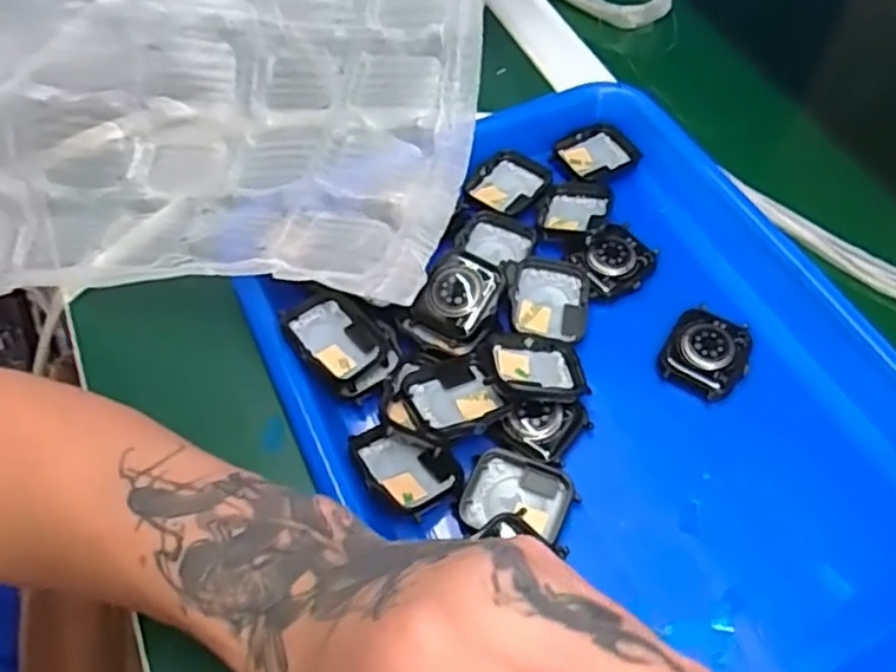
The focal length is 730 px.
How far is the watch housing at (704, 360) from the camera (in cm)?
34.6
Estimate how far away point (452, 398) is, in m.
0.31
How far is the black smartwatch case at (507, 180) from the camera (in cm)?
40.7
